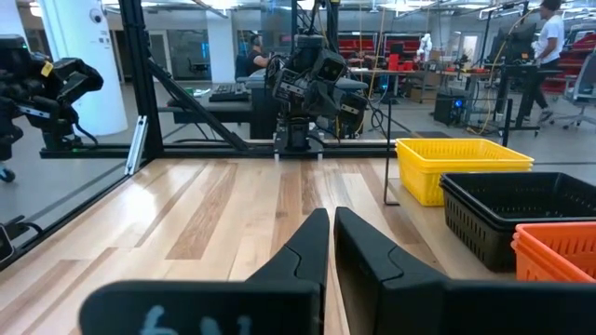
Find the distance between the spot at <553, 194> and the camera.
Roughly 441 millimetres from the viewpoint.

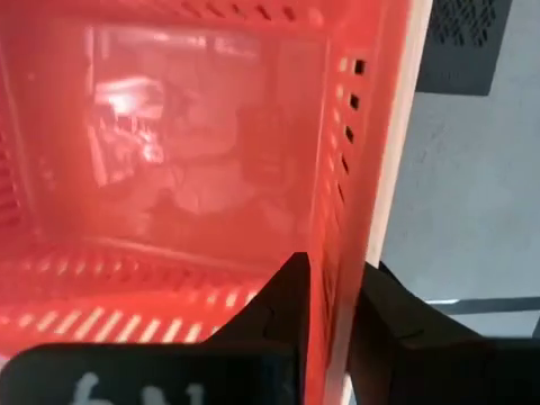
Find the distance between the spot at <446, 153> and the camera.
Roughly 1210 millimetres from the viewpoint.

